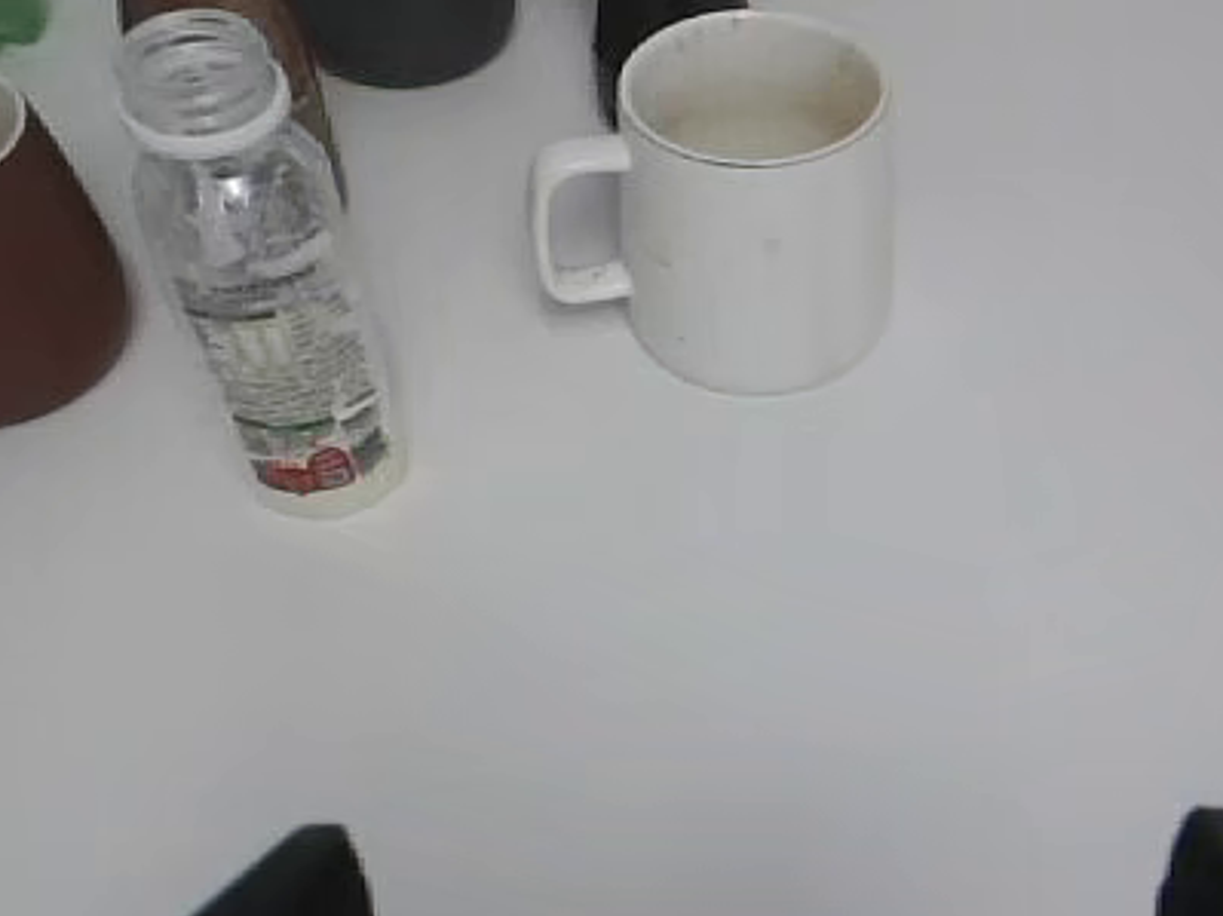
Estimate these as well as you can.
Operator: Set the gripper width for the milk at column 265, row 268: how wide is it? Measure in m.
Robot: ~0.043m
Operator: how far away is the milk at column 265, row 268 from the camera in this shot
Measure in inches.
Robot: ~15.2in
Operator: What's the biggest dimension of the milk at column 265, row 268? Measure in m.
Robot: ~0.136m
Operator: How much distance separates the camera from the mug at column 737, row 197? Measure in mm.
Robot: ~427mm
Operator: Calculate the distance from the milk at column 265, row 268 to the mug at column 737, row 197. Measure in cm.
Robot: ~13.0cm
